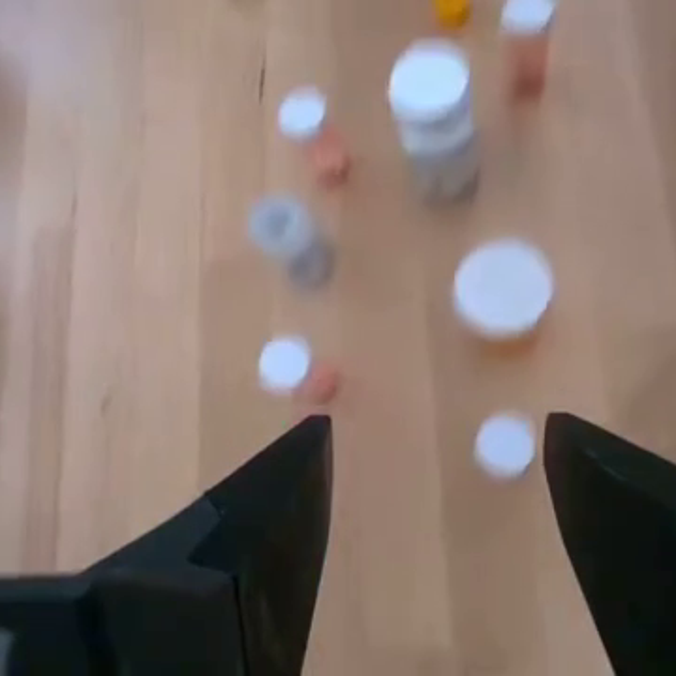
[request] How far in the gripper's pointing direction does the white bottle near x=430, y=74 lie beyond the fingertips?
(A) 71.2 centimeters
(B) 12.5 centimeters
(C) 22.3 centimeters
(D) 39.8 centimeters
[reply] C
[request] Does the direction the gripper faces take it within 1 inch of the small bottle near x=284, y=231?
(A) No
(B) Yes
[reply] A
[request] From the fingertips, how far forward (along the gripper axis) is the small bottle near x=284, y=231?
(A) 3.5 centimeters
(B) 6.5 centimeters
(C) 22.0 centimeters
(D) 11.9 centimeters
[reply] C
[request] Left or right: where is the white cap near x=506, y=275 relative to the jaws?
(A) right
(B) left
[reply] A
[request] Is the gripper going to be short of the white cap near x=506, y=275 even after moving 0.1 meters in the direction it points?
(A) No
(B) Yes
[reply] B
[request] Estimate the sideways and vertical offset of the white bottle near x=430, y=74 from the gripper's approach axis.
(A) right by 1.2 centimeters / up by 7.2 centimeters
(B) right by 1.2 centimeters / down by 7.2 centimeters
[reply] A
